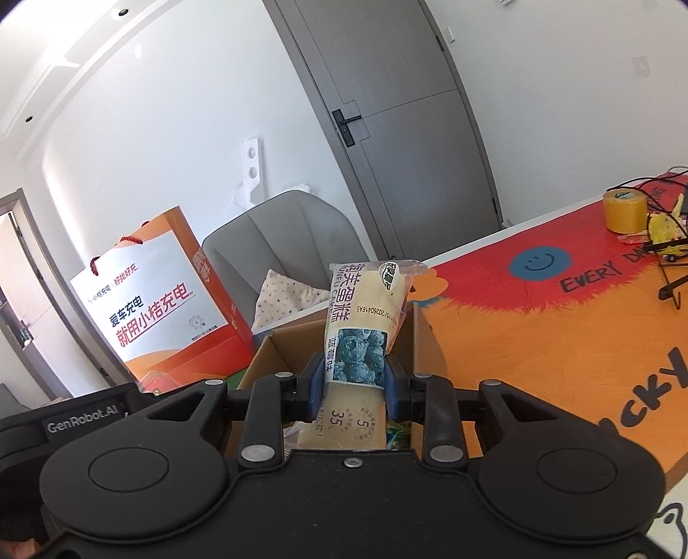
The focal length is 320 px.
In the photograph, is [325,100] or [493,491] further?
[325,100]

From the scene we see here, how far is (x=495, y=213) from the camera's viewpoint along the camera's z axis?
1922mm

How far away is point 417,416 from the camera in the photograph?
93 mm

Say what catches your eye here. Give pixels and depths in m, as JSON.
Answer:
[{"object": "pale yellow cake packet", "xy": [366, 326], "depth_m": 0.126}, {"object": "cardboard box", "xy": [275, 357], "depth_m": 0.308}]

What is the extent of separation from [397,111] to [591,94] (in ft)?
3.85

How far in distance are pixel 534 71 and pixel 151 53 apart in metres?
2.13

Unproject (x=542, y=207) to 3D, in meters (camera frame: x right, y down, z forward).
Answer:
(0.909, -0.368, 1.330)

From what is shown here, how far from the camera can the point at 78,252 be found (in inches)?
74.17

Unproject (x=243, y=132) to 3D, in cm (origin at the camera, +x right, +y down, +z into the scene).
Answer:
(-64.4, -88.2, 165.2)

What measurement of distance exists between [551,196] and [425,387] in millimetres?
1457

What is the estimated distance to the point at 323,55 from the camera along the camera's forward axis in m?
1.48

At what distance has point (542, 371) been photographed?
25.8cm

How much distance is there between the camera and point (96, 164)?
162.0 cm

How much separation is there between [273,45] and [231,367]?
179.6 centimetres

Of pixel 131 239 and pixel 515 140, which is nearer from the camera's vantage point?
pixel 131 239

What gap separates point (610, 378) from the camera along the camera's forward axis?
208 mm

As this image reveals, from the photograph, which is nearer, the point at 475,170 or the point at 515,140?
the point at 515,140

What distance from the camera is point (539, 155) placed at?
3.770ft
